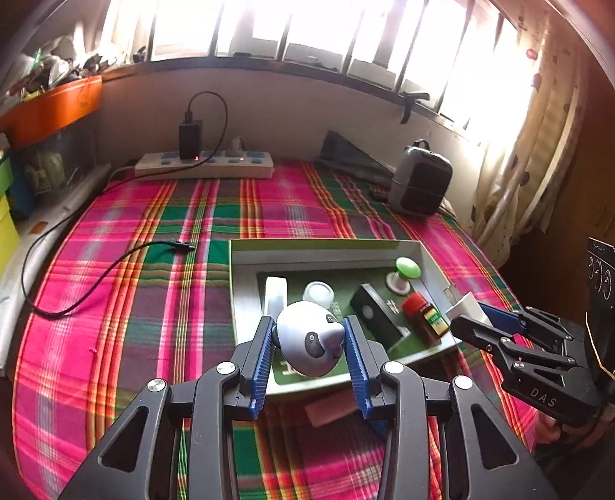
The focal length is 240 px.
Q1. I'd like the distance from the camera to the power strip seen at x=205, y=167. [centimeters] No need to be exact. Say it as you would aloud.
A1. thirty-six centimetres

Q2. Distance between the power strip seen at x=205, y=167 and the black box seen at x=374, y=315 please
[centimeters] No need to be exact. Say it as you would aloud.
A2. thirty-five centimetres

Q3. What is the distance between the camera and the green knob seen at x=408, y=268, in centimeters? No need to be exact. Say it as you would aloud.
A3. twenty-five centimetres

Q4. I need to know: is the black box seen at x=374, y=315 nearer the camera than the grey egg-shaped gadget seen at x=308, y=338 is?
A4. no

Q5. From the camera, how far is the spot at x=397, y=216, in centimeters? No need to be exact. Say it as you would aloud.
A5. forty-two centimetres

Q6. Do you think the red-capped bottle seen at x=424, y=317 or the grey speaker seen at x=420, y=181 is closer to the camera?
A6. the red-capped bottle

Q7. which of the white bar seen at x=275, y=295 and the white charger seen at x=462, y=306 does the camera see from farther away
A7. the white bar

